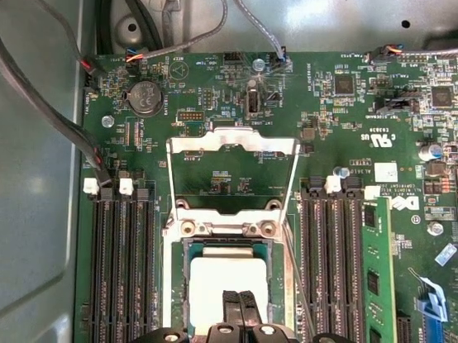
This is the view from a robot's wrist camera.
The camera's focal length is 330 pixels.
From the image, the width of the coin battery is estimated at 2.2 centimeters.
